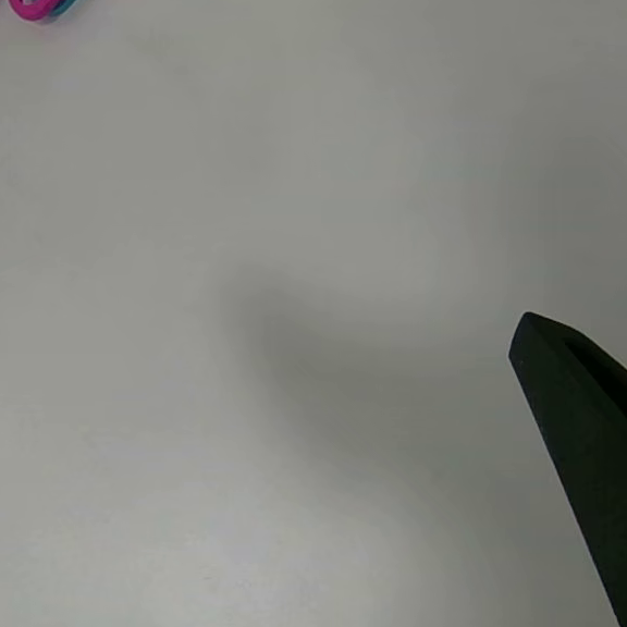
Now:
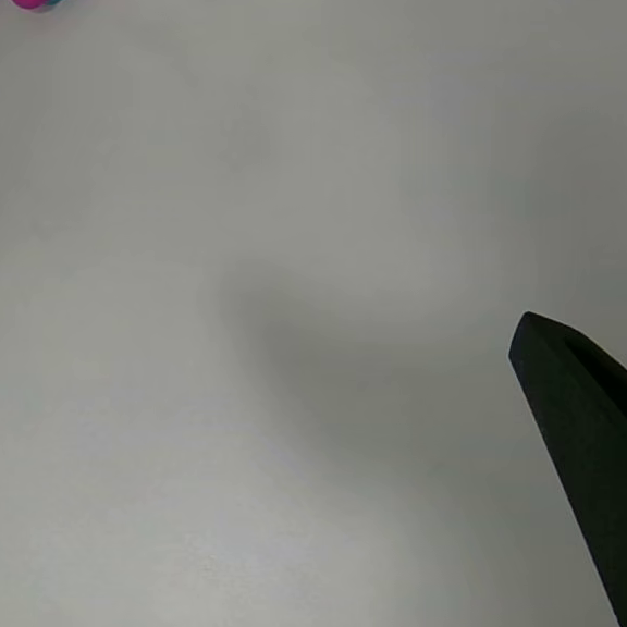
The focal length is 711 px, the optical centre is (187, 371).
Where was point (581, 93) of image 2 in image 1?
[580, 106]
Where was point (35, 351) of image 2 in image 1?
[37, 360]
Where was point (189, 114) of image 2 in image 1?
[191, 126]
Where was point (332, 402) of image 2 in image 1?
[333, 412]
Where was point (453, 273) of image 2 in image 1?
[453, 285]
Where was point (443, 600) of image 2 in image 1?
[443, 609]
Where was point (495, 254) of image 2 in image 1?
[495, 265]
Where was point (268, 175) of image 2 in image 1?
[269, 186]
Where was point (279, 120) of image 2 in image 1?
[280, 131]
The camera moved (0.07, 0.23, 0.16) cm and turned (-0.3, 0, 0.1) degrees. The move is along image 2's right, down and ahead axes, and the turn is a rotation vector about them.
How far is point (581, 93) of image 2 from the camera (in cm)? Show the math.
In image 1: (580, 106)
Lens distortion: small
Without the rotation = (580, 106) rotated by (0.3, 0, -0.1) degrees = (580, 101)
Parallax in y = 101 - 93 = 8 px, too small to triangulate
Estimated depth ≈ 23.3 cm
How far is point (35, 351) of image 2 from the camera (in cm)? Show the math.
In image 1: (37, 360)
Lens distortion: small
Without the rotation = (37, 360) rotated by (0.3, 0, -0.1) degrees = (37, 357)
Parallax in y = 357 - 351 = 6 px, too small to triangulate
Estimated depth ≈ 27.3 cm
